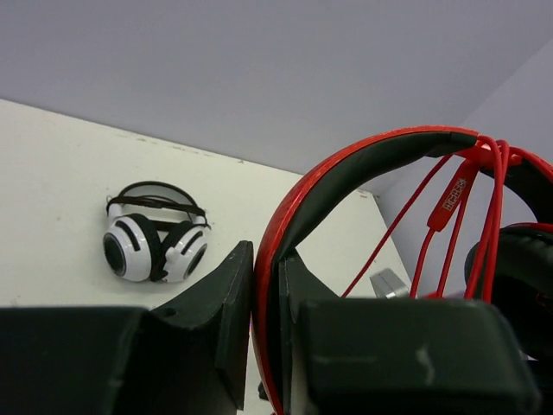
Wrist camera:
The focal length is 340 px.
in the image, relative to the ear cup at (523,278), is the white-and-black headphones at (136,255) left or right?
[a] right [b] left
b
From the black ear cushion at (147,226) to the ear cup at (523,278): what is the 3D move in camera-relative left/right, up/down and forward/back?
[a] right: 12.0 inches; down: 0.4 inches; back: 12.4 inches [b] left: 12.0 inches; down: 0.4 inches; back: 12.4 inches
a
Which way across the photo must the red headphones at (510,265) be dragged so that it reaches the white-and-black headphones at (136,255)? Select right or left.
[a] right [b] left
b
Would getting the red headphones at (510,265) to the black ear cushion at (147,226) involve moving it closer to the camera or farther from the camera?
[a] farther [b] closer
a
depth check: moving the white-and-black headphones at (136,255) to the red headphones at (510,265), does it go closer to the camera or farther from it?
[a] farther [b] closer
b
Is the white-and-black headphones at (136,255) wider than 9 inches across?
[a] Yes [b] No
b
